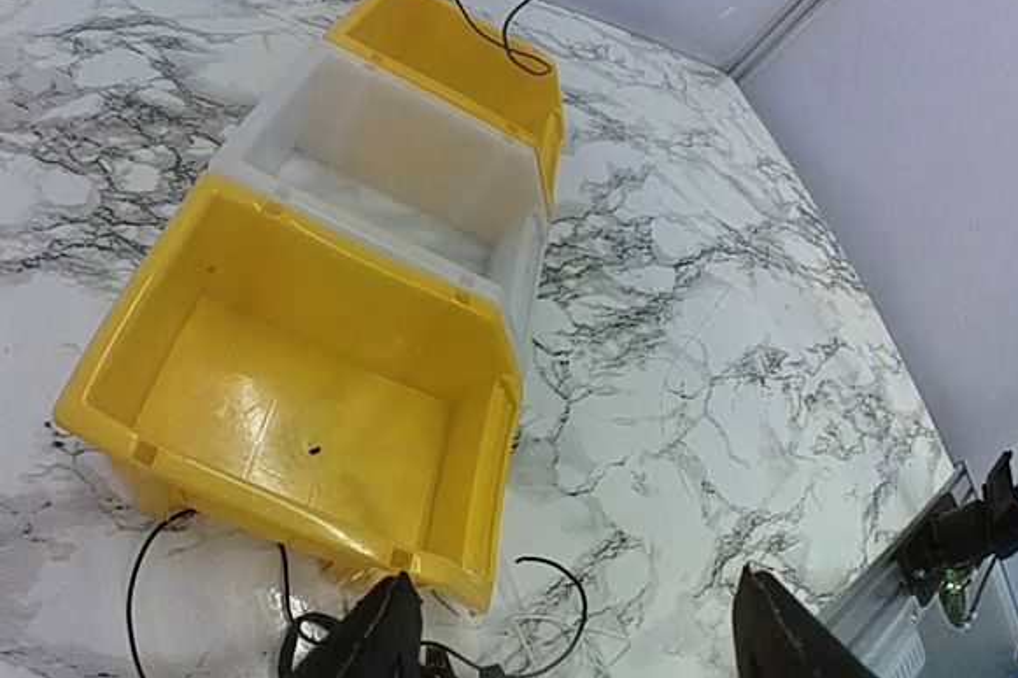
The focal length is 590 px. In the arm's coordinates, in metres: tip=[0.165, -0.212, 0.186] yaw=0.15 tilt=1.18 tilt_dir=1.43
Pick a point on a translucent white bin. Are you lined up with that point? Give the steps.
Translucent white bin: at (363, 151)
Going straight down, the gripper lands at: (340, 638)
Gap right in the picture ≈ -0.045 m (as if seen from straight overhead; perspective puts the point's pixel right of the landing spot)
Gap up in the picture ≈ 0.258 m
Picture right, in the arm's axes = (cos(yaw), sin(yaw)) = (cos(0.15), sin(0.15)) = (0.989, 0.149)
Picture up, in the arm's axes = (-sin(yaw), cos(yaw)) = (-0.149, 0.989)
Move = gap right × picture right + gap up × picture up = -0.045 × (0.989, 0.149) + 0.258 × (-0.149, 0.989) = (-0.083, 0.248) m
Target = tip + move = (0.165, -0.212) + (-0.083, 0.248) = (0.082, 0.036) m
Length of the move = √((-0.083)² + 0.248²) = 0.262 m
Lined up (within 0.02 m)? 0.262 ≥ 0.02, so no
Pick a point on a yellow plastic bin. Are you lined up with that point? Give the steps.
Yellow plastic bin: at (282, 382)
Going straight down, the gripper lands at: (340, 638)
Gap right in the picture ≈ -0.047 m
Gap up in the picture ≈ 0.111 m
Picture right, in the arm's axes = (cos(yaw), sin(yaw)) = (cos(0.15), sin(0.15)) = (0.989, 0.149)
Picture up, in the arm's axes = (-sin(yaw), cos(yaw)) = (-0.149, 0.989)
Move = gap right × picture right + gap up × picture up = -0.047 × (0.989, 0.149) + 0.111 × (-0.149, 0.989) = (-0.063, 0.103) m
Target = tip + move = (0.165, -0.212) + (-0.063, 0.103) = (0.102, -0.109) m
Length of the move = √((-0.063)² + 0.103²) = 0.121 m
Lined up (within 0.02 m)? 0.121 ≥ 0.02, so no
